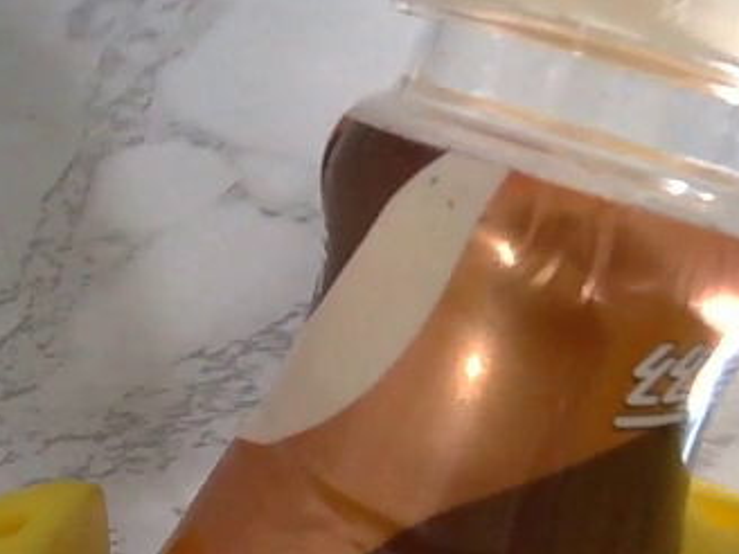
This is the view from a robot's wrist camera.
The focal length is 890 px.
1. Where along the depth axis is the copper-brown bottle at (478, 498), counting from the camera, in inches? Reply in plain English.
Looking through the camera, the copper-brown bottle at (478, 498) is about 2.4 in away.
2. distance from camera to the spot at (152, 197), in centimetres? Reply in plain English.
Measured from the camera, the spot at (152, 197) is 10.5 cm away.
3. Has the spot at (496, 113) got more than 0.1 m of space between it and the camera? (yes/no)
no
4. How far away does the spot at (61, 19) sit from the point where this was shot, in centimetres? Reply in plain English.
From where the picture was taken, the spot at (61, 19) is about 9.8 cm away.
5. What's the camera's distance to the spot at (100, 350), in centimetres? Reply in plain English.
The spot at (100, 350) is at a depth of 11.2 cm.
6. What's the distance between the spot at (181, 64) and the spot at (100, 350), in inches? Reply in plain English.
The spot at (181, 64) and the spot at (100, 350) sit about 1.5 in from each other.
